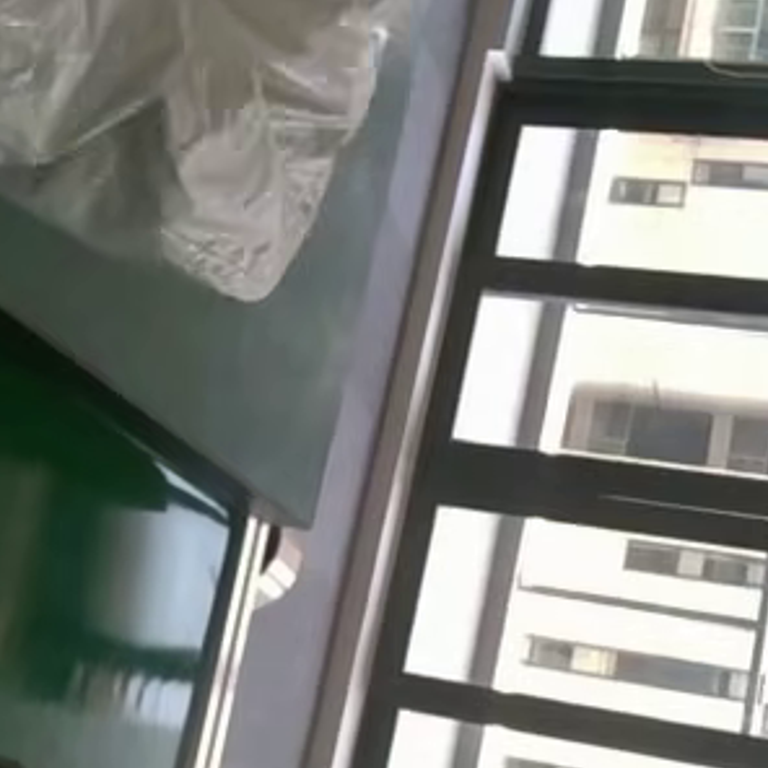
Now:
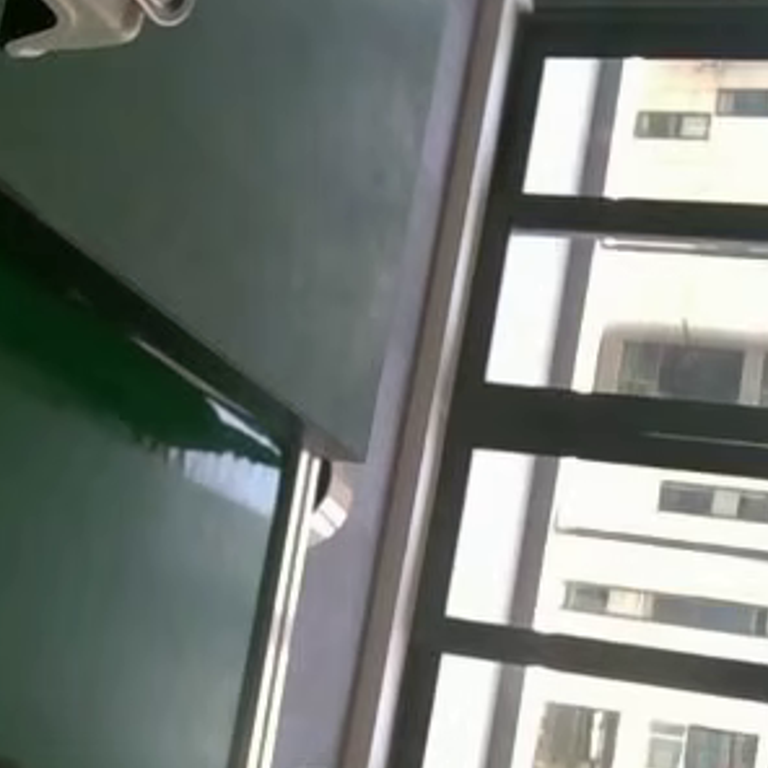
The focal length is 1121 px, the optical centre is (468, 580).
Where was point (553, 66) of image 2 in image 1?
[530, 133]
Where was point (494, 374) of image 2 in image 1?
[461, 432]
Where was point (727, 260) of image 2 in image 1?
[696, 328]
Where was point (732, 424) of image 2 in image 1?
[697, 489]
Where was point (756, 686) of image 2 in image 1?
[714, 750]
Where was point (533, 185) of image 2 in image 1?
[506, 248]
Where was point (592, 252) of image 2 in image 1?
[564, 315]
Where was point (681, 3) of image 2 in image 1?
[657, 79]
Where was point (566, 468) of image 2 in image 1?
[532, 527]
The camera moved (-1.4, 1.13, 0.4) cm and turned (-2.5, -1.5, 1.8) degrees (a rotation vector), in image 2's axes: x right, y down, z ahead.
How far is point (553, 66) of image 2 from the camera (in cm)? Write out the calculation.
Match in image 1: (530, 133)
Lens distortion: small
Corrected for the turn = (530, 133) rotated by (2.5, 1.5, -1.8) degrees = (546, 72)
Shift in x = 546 − 553 = -7 px, too small to triangulate
Estimated depth ≈ 238.8 cm
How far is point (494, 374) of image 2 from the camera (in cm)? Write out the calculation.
Match in image 1: (461, 432)
Lens distortion: small
Corrected for the turn = (461, 432) rotated by (2.5, 1.5, -1.8) degrees = (485, 382)
Shift in x = 485 − 494 = -9 px, too small to triangulate
Estimated depth ≈ 230.7 cm
